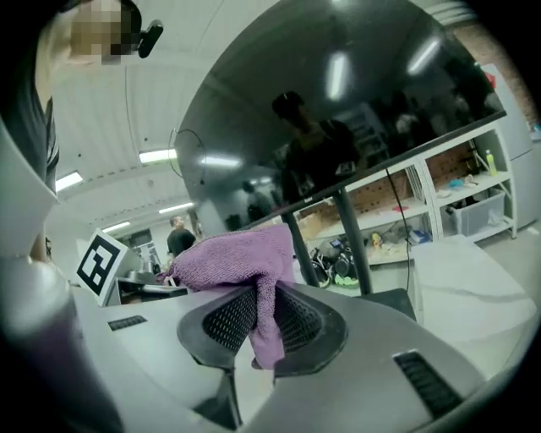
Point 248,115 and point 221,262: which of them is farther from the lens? Point 248,115.
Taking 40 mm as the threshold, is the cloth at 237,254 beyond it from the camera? Yes.
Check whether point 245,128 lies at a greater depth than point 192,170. No.
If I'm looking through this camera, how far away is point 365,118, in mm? Around 179 mm.
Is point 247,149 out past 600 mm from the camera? No.
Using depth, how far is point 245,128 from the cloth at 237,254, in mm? Around 400 mm.
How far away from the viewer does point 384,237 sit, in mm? Around 1225 mm.
